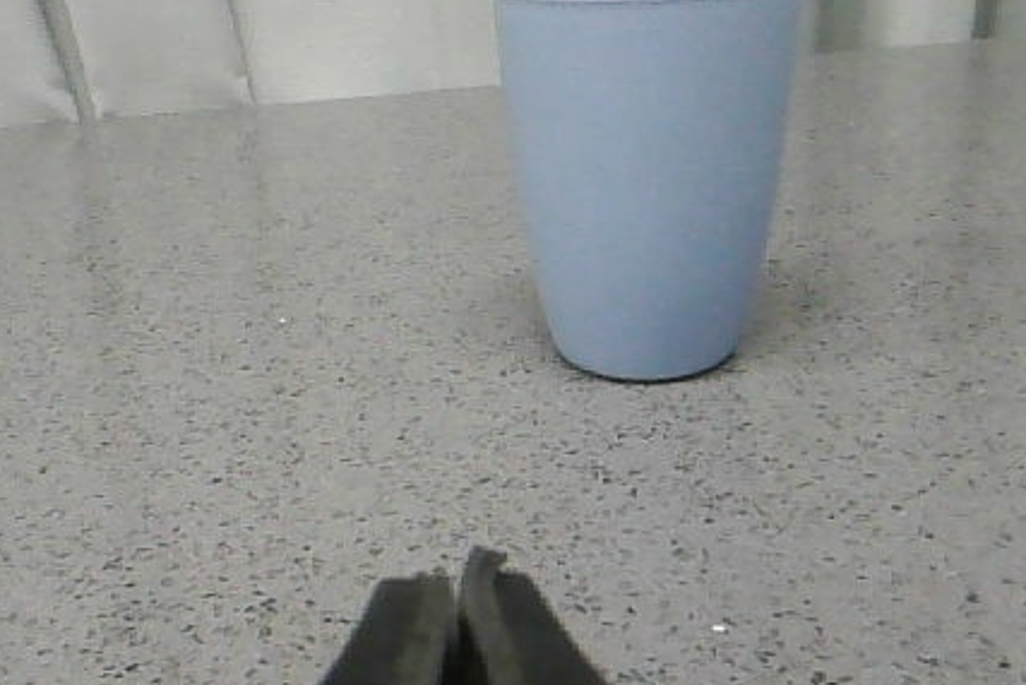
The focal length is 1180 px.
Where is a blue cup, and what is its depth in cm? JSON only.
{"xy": [649, 58], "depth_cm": 27.1}
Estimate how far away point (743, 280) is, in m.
0.315
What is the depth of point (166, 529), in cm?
27.7
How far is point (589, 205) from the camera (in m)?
0.298
